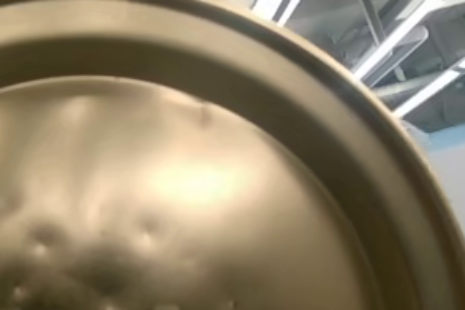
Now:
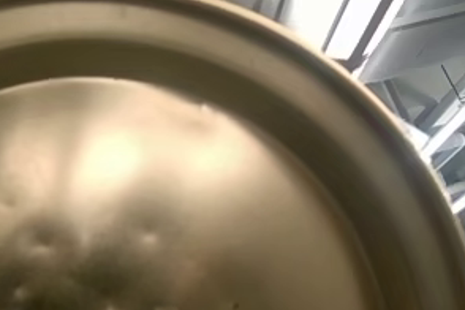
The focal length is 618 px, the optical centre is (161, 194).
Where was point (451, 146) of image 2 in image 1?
[413, 39]
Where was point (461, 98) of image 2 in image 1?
out of view
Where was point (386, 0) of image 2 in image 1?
out of view
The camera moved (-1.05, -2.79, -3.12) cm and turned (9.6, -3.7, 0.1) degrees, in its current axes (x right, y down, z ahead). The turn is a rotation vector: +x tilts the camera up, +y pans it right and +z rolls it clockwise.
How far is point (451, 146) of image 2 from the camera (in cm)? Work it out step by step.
In image 1: (413, 39)
Lens distortion: small
Corrected for the turn = (413, 39) rotated by (-9.6, 3.7, -0.1) degrees = (453, 142)
Parallax in y = 142 - 146 = -4 px, too small to triangulate
Estimated depth ≈ 445.2 cm
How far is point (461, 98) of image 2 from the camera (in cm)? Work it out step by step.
In image 1: out of view, so can't triangulate
Estimated depth ≈ 366.1 cm
